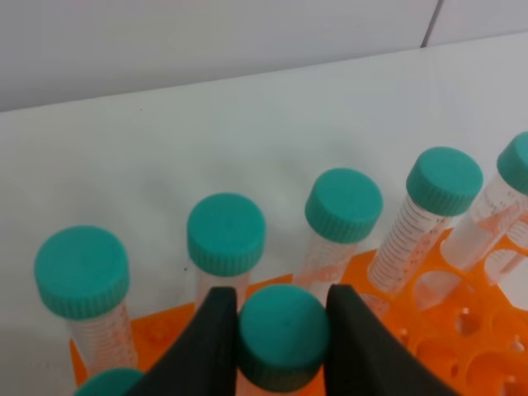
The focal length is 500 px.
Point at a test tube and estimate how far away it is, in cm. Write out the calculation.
Pixel: (282, 351)
Edge pixels: (238, 340), (327, 340)
Size in the image = 327 − 238 = 89 px
Physical size ≈ 1.9 cm
Distance from the camera = focal length × physical size ÷ size in the image = 500 × 1.9 ÷ 89 = 10.7 cm
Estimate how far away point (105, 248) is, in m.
0.112
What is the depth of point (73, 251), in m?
0.110
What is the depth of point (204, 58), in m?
0.347
